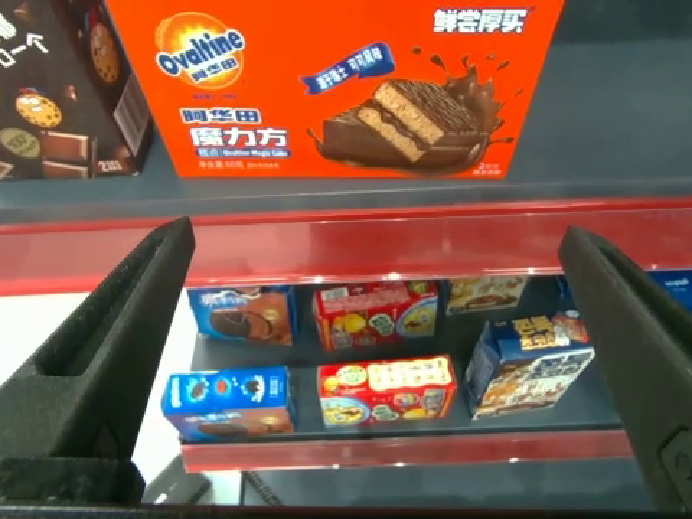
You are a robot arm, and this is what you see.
From where the picture was taken, pixel (x=640, y=440) is about 9.2 centimeters away.
Relative to the camera, pixel (x=313, y=55) sits at a depth of 18.4 centimeters.
The depth of pixel (x=684, y=358) is 8.3 centimeters.
Taking depth into account, pixel (x=640, y=440) and pixel (x=528, y=39) are 14.4 centimeters apart.
Between pixel (x=306, y=232) and pixel (x=528, y=39), the greater distance from the camera belongs to pixel (x=306, y=232).
Of pixel (x=472, y=424) and pixel (x=166, y=35), the one farther from the camera is pixel (x=472, y=424).
